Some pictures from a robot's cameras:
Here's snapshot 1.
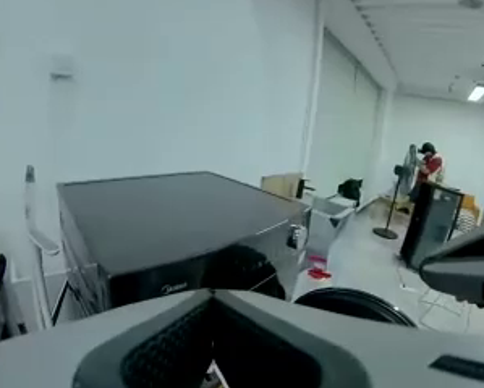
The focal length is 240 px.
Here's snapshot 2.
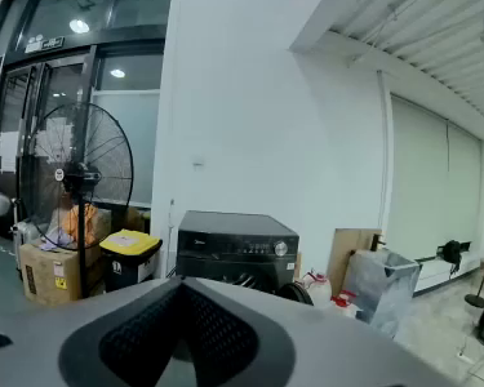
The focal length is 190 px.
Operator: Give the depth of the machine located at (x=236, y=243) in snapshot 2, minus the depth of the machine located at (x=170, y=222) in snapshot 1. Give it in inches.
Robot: 16.6 inches
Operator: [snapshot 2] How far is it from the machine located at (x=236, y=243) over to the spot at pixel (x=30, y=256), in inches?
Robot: 57.0 inches
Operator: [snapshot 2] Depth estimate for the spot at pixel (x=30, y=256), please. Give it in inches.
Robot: 32.8 inches
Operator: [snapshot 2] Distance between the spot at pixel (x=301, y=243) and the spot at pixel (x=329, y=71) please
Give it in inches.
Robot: 67.4 inches
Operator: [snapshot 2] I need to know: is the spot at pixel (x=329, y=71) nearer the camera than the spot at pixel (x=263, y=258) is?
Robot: no
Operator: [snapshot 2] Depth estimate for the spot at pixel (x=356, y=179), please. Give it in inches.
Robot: 77.9 inches
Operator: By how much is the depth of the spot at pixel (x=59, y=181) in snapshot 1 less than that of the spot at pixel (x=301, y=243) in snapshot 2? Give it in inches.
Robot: 42.6 inches
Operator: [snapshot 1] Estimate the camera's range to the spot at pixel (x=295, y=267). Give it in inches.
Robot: 29.2 inches
